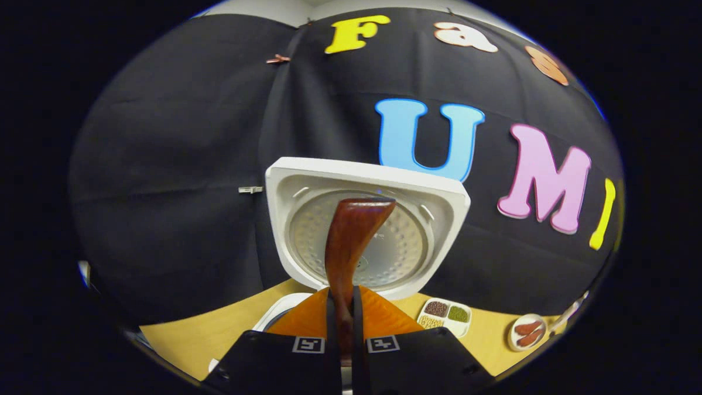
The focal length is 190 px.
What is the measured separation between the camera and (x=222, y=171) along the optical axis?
745mm

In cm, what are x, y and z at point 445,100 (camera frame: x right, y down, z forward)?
(28.6, -33.2, 43.4)

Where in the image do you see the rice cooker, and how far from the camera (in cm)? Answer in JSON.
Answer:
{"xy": [295, 198], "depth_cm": 19.7}

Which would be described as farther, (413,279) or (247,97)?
(247,97)

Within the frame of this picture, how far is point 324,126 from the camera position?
0.61 metres

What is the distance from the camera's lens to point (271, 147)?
69.1 cm

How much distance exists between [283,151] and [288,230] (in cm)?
56.3

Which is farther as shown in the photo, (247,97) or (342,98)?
(247,97)

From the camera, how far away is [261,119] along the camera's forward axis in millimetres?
701

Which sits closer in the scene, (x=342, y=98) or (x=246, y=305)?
(x=246, y=305)

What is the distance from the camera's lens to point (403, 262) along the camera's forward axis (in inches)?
8.56

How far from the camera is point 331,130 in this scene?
0.61 m

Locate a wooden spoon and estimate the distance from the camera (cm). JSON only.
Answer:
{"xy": [351, 239], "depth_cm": 8.8}

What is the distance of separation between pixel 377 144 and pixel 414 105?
191mm

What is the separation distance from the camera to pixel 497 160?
0.40 meters

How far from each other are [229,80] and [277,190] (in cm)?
85.3

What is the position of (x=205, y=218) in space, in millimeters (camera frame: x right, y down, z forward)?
(-682, 107, 672)

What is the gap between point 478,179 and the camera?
1.439 ft

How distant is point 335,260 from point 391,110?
563mm
